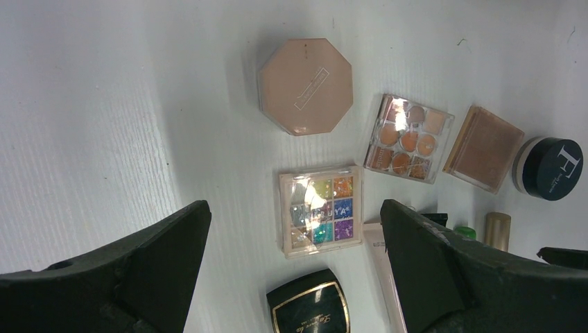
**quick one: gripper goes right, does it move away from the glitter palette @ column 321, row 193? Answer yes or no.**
no

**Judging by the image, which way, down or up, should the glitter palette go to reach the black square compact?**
down

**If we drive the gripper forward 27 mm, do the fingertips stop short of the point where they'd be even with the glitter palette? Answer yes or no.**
yes

